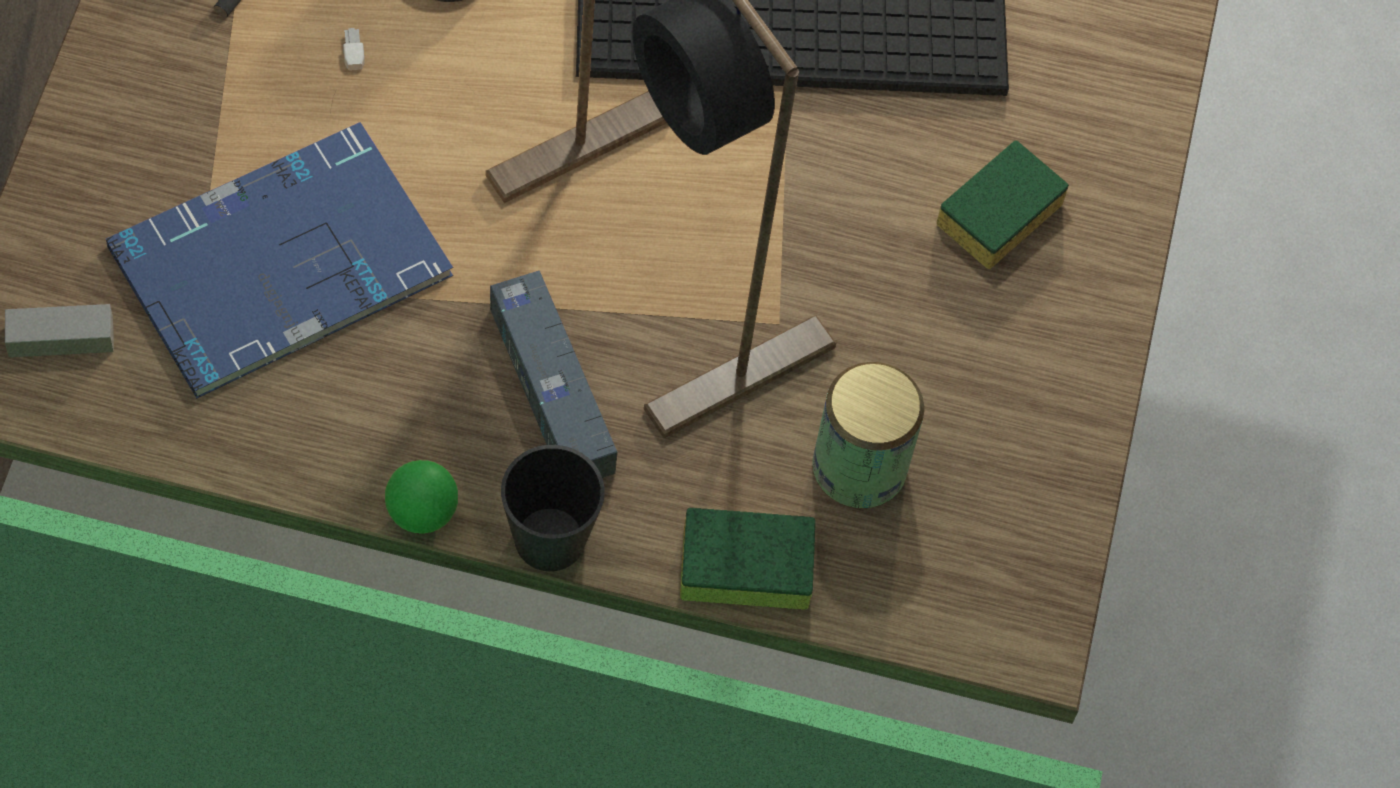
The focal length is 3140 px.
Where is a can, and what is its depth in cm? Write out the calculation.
Location: (867, 434)
Endpoints: (820, 423), (914, 447)
Span in the image = √((914 − 820)² + (447 − 423)²) = 97 px
Physical span ≈ 7.2 cm
Depth = focal length × physical span / span in the image = 3140 × 7.2 / 97 = 233.1 cm
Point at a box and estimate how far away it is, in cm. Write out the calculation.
Location: (550, 369)
Endpoints: (524, 391), (580, 367)
Span in the image = √((580 − 524)² + (391 − 367)²) = 61 px
Physical span ≈ 4.7 cm
Depth = focal length × physical span / span in the image = 3140 × 4.7 / 61 = 241.9 cm
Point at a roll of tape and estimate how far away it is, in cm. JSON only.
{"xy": [703, 71], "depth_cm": 210.0}
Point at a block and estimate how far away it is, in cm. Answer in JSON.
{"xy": [59, 330], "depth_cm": 242.3}
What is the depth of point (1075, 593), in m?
2.406
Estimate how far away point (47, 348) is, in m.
2.429
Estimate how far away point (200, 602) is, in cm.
225.5
